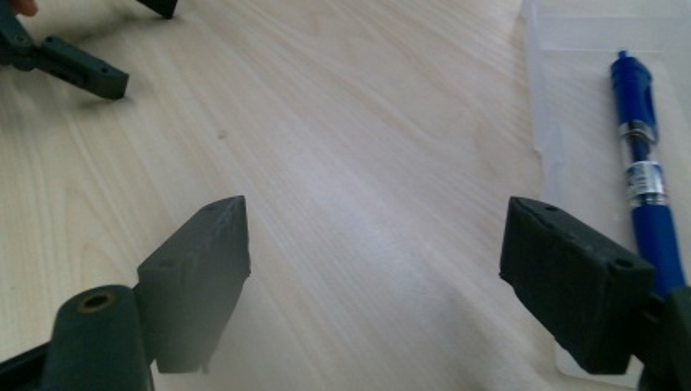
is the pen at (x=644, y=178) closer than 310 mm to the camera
Yep
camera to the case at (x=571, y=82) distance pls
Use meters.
0.184 m
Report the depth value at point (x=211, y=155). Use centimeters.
18.4 cm
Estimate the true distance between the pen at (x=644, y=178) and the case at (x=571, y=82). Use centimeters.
7.0 cm
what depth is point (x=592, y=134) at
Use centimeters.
16.6 cm
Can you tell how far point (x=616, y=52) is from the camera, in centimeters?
19.2 cm
